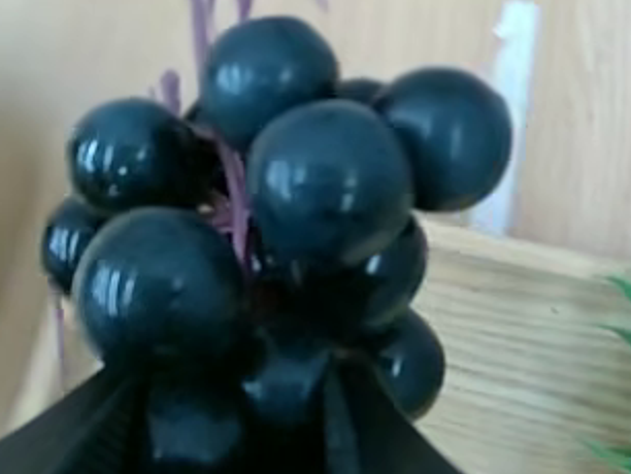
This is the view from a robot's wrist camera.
farther from camera: the grapes at [328, 182] or the point at [25, 258]?
the point at [25, 258]
farther from camera: the point at [34, 75] or the point at [611, 283]?
the point at [34, 75]
Report the depth value at the point at [454, 339].
266mm
Estimate the camera's range to the point at [533, 159].
284mm
What depth does the camera see the point at [52, 60] at?
303mm
Can you estimate how far the grapes at [328, 182] is from the point at [52, 60]?
228mm
In this picture, how far from the camera is the point at [537, 60]?
291mm
Could you tell me how far apart the point at [533, 159] and the point at [537, 60] really are?
38mm
